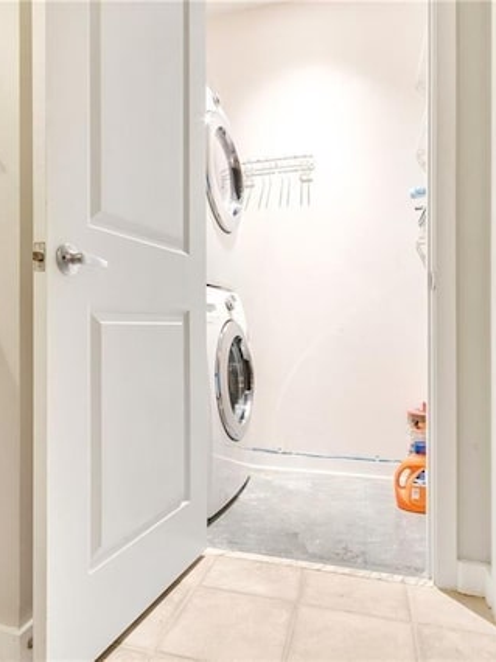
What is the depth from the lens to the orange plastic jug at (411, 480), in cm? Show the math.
Edges: (412, 453), (411, 513)
Physical size parallel to the image plane ≈ 26.0 cm
Size in the image = √((412 - 411)² + (513 - 453)²) = 60 px
Focal length ≈ 450 px
Depth = focal length · physical size / size in the image = 450 · 26.0 / 60 = 195.0 cm
